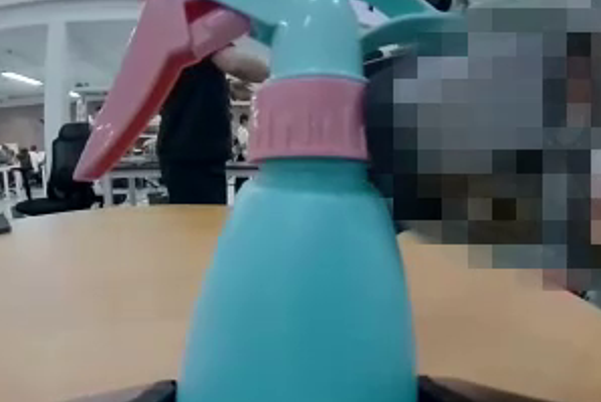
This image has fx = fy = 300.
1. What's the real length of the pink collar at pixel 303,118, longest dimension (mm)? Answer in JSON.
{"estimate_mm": 25}
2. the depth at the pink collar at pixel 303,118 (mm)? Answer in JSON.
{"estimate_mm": 65}
